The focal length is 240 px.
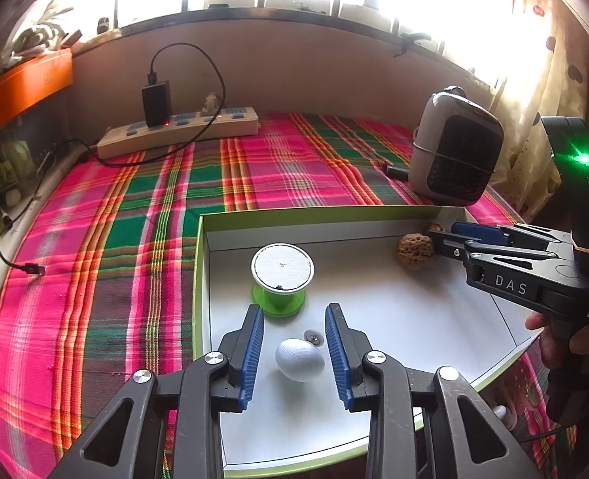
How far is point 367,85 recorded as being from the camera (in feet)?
1.38

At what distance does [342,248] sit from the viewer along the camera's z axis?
0.19m

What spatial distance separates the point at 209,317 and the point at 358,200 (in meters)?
0.18

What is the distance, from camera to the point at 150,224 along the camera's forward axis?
0.19m

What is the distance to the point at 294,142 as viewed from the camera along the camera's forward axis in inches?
13.00

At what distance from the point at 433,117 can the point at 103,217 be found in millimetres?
353

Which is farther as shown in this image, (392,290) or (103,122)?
(103,122)

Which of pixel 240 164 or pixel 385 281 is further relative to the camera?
pixel 240 164

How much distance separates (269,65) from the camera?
14.31 inches

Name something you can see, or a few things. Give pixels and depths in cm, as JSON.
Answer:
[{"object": "grey heater", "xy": [456, 157], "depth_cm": 21.8}, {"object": "black charger", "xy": [155, 103], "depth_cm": 27.1}]

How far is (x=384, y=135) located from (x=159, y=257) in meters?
0.43

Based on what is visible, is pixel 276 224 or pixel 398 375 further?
pixel 276 224

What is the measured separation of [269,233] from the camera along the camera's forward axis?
17.2 centimetres

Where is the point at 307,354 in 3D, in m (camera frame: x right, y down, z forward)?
(0.006, 0.053, 0.104)

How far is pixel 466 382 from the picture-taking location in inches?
2.13

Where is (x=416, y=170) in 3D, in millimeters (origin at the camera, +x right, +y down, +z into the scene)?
(140, -80, 249)

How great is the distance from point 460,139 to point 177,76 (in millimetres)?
444

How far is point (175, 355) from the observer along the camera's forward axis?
0.12m
